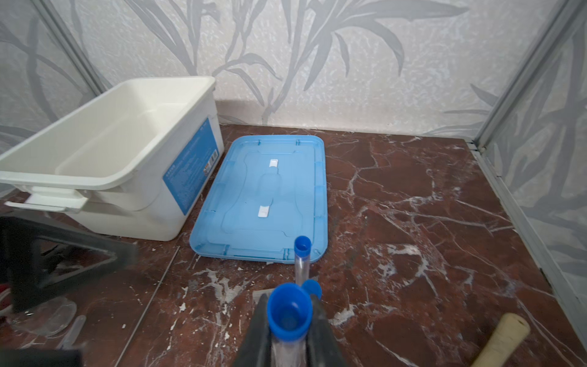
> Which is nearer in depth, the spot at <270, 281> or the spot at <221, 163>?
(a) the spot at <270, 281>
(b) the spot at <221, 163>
a
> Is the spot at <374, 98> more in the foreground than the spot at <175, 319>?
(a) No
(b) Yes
a
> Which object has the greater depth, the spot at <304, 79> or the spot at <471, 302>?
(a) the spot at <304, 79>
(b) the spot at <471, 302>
a
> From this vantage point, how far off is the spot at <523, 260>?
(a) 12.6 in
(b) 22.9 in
a
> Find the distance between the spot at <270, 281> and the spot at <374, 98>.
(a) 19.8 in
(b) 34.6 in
a
